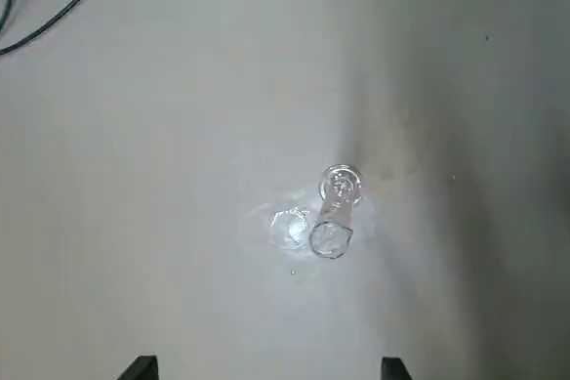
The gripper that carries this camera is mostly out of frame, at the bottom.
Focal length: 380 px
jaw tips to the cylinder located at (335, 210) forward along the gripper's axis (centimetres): 37.2
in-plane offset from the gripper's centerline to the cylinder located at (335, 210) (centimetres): 6.0 right; 4.4 up
